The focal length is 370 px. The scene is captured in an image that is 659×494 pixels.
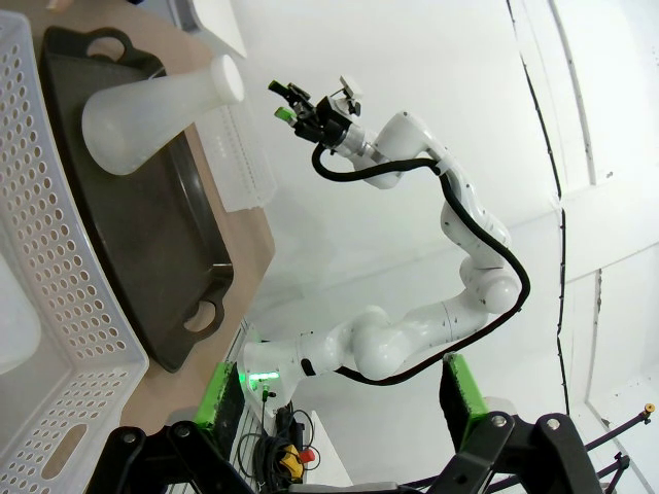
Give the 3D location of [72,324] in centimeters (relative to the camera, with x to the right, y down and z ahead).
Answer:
(-20.6, 5.8, 25.8)

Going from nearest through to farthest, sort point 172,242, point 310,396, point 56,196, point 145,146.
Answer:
point 56,196 → point 145,146 → point 172,242 → point 310,396

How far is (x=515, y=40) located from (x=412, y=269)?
0.888 m

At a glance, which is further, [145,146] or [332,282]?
[332,282]

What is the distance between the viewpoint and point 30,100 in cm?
19.6

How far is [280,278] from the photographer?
50.79 inches

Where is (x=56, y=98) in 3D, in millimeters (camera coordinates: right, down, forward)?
(-256, -151, 274)

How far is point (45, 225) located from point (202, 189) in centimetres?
38.1

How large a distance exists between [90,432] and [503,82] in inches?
53.27

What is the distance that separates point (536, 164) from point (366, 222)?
26.20 inches

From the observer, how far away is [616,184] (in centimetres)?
116.3

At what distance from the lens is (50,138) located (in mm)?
210

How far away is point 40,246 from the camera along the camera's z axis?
235 mm

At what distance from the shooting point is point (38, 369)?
233 mm

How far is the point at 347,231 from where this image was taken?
1.216 m

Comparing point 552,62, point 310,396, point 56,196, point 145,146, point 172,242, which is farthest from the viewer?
point 310,396

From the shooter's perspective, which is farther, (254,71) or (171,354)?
(254,71)

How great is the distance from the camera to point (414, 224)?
1204 millimetres

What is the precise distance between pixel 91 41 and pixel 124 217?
226mm

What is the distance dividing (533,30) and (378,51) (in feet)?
1.904

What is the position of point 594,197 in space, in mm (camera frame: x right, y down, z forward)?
(1078, -229, 1188)

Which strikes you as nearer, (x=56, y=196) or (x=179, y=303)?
(x=56, y=196)

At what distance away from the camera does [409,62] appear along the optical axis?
1.067m
